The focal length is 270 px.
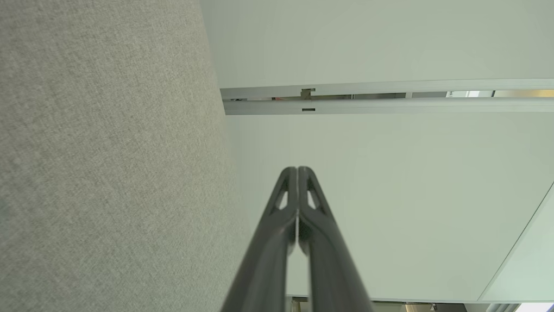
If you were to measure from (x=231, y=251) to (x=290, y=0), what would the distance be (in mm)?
520

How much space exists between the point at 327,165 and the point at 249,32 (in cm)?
41.4

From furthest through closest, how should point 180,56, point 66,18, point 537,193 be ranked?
point 537,193, point 180,56, point 66,18

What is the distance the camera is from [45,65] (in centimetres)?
14.1

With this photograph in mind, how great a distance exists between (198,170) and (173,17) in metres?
0.162

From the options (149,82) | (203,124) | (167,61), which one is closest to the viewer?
(149,82)

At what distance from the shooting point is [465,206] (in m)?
0.788

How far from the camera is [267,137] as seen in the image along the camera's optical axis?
0.760m

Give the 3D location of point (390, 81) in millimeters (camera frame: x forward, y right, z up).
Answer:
(635, 277, 183)

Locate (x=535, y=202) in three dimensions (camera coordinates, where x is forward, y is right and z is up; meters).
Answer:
(0.748, 0.796, -0.143)

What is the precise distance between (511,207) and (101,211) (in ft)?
3.410

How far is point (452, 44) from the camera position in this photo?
58.0 centimetres

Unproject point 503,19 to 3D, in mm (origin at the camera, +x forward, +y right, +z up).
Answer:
(540, 495, 299)

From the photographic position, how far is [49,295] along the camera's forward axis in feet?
0.464

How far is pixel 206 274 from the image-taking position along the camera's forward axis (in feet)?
1.049

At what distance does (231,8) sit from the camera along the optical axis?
0.596 meters

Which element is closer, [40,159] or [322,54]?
[40,159]

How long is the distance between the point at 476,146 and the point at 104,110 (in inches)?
32.50

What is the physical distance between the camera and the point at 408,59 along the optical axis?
1.984 feet

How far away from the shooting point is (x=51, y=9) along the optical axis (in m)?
0.143

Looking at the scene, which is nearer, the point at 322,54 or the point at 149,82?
the point at 149,82

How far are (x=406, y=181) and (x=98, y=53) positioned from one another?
0.802 m

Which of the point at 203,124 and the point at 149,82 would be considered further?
the point at 203,124
